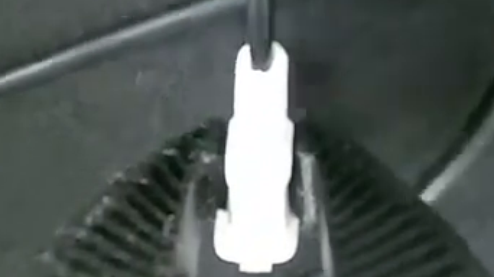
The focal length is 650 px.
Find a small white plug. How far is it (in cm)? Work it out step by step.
Location: (256, 231)
Edges: (226, 157), (292, 157)
Apparent span = 292 - 226 = 66 px
Actual span ≈ 1.2 cm
Depth = focal length · actual span / apparent span = 650 · 1.2 / 66 = 11.8 cm
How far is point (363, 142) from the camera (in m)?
0.141
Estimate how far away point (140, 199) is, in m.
0.106
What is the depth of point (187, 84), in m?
0.134
